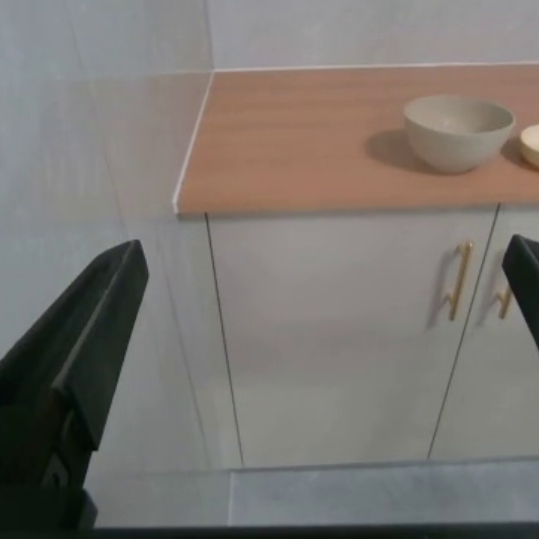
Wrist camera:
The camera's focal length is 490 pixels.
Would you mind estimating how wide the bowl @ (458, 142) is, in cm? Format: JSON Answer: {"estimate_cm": 12.2}
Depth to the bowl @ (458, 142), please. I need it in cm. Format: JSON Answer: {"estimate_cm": 59.7}
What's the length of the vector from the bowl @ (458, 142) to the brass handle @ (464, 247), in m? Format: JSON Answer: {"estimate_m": 0.146}
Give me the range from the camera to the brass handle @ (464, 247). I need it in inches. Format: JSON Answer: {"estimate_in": 26.2}
